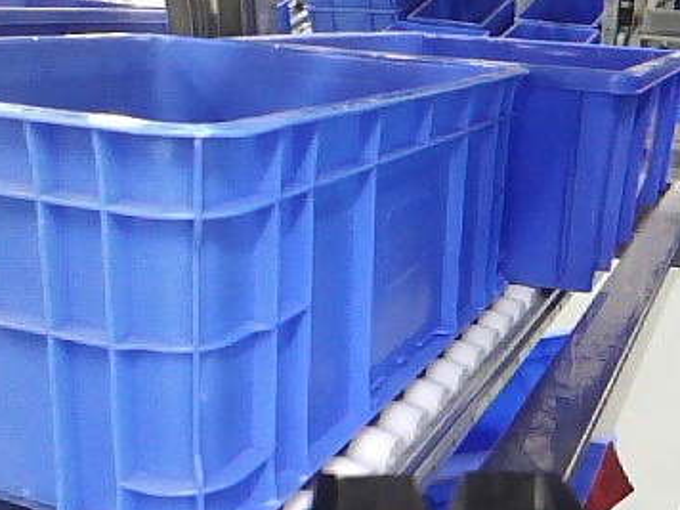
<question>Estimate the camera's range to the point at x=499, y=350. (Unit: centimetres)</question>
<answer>Approximately 63.2 centimetres</answer>
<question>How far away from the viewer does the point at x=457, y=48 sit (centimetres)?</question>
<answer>Approximately 106.6 centimetres</answer>
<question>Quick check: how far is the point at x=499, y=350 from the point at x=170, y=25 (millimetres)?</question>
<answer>Approximately 625 millimetres</answer>
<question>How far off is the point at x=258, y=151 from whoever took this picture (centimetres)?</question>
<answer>Approximately 34.1 centimetres</answer>
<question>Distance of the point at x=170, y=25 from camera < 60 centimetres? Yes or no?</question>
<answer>No</answer>
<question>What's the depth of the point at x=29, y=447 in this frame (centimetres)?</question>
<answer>Approximately 38.2 centimetres</answer>
